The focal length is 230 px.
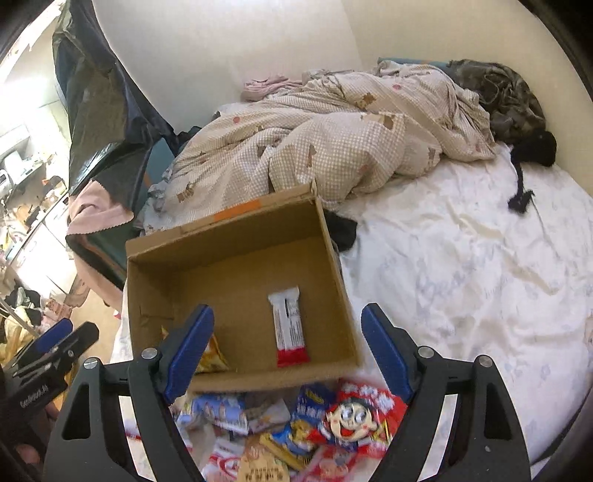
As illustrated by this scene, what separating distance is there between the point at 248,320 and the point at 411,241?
281 millimetres

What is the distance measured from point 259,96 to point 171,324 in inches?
53.48

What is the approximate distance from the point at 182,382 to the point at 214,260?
0.293 meters

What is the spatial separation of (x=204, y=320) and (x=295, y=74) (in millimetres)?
1688

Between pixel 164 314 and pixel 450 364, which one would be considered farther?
pixel 164 314

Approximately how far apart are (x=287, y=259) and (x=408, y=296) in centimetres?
18.1

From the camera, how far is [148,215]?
679 millimetres

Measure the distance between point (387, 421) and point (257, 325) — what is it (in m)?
0.213

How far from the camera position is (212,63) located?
3.634 feet

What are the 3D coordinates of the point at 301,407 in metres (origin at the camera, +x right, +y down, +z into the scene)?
(0.016, 0.172, 0.201)

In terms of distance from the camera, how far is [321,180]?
0.415m

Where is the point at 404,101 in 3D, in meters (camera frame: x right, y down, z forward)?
(0.278, -0.345, 0.411)

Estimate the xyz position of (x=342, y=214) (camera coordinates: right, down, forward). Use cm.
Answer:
(10.7, -6.1, 42.9)

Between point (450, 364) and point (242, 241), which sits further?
point (242, 241)

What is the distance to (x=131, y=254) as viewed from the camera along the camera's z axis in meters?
0.283

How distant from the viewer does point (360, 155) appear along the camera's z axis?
1.210 ft

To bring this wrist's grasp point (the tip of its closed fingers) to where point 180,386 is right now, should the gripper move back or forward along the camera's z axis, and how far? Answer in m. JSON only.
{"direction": "back", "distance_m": 0.064}

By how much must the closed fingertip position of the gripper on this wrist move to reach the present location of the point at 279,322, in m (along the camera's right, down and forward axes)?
(-0.012, 0.064, 0.161)

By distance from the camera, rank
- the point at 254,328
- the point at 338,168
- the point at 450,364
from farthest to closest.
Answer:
the point at 338,168 → the point at 254,328 → the point at 450,364

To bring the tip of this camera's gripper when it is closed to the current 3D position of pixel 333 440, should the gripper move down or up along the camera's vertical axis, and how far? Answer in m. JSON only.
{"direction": "down", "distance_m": 0.143}

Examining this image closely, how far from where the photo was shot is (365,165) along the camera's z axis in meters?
0.383

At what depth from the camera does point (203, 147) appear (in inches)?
24.93

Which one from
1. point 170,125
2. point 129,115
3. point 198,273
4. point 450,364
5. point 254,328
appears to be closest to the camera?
point 450,364

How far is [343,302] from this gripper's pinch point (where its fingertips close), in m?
0.097

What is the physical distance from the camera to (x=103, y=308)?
1.242m

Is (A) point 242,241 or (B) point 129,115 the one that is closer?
(A) point 242,241

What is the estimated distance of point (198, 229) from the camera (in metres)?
0.258
